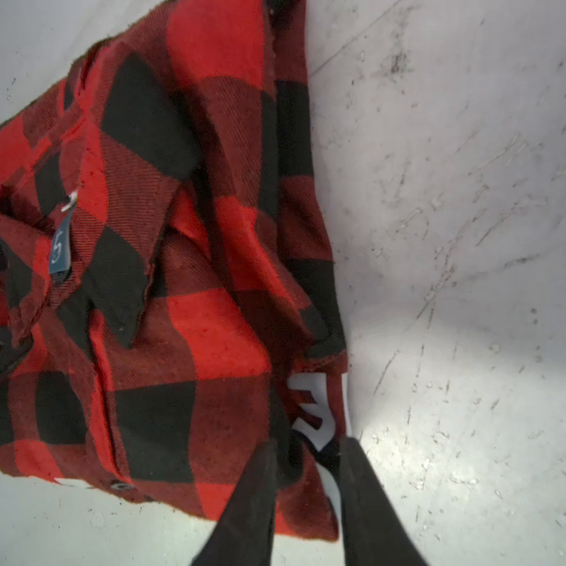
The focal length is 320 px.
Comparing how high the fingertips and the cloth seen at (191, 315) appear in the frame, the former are lower.
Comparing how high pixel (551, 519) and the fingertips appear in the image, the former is lower.
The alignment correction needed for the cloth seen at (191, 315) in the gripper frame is 41 mm to the left and 21 mm up.
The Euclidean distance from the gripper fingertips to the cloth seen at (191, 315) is 61 mm.
